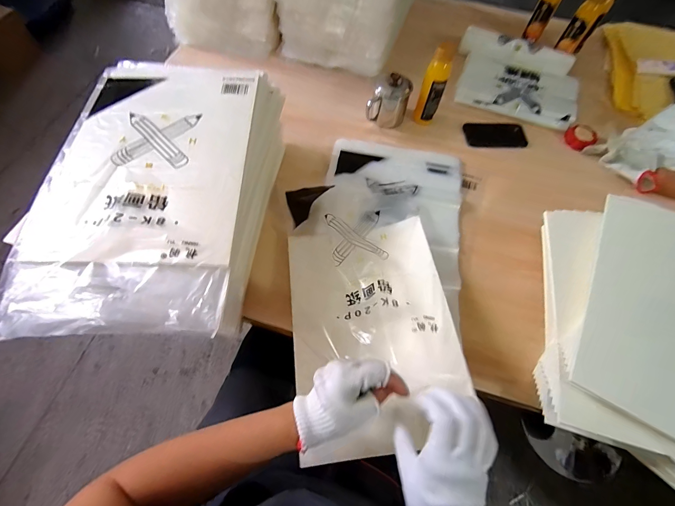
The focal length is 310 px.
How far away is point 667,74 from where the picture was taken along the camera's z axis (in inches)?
31.65

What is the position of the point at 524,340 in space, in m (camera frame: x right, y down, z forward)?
(0.335, 0.156, 0.554)

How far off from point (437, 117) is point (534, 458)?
1.21 m

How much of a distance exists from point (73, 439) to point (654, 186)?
6.169 feet

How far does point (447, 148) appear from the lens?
745 millimetres

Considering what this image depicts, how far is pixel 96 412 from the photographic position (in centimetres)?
116.4

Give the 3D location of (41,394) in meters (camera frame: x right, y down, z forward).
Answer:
(-1.112, 0.531, 1.179)

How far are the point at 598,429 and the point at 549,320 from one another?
15.6 cm

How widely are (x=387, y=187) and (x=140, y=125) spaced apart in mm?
448

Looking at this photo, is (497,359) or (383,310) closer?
(383,310)

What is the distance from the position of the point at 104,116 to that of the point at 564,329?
768 mm

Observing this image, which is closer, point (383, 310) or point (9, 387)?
point (383, 310)

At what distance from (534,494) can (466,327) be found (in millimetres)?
916

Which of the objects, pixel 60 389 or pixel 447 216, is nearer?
pixel 447 216

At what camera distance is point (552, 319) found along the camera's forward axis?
0.49 m

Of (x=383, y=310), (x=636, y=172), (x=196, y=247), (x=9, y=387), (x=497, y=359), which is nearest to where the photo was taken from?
(x=196, y=247)

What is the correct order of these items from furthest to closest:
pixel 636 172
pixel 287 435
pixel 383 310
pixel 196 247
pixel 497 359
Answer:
pixel 636 172
pixel 497 359
pixel 383 310
pixel 196 247
pixel 287 435

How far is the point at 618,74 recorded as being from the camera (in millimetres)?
847

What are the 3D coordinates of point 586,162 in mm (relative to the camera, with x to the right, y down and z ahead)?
(584, -213, 725)

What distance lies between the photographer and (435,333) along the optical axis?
1.437ft

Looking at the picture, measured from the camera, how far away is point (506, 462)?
1161mm

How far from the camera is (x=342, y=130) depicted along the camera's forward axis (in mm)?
751

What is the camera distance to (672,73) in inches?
31.47
